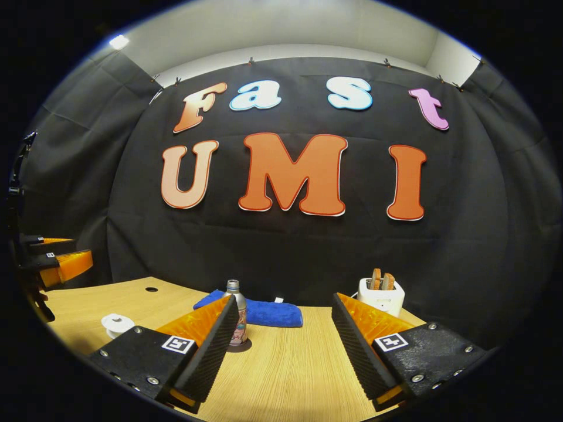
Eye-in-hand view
How far is the dark round coaster seen at [244, 347] from me, looking through this camera in centimeters?

It's 31.4 centimeters away.

How far is point [429, 185] from me, looking through this camera in centimeters?

It's 48.5 centimeters away.

How far is point [228, 214] from me, looking through this camera in centimeters?

It's 63.7 centimeters away.

How far is point [409, 168] from me, looking through this camera in centimeters?

It's 50.6 centimeters away.

How far is point [316, 87] from me, looking through this camera in centimeters?

It's 65.0 centimeters away.

How far is point [131, 182] from me, looking through this camera in centimeters?

It's 75.3 centimeters away.

How far into the scene is point [285, 266], counting from the camera in centimeters?

Its depth is about 59.8 centimeters.

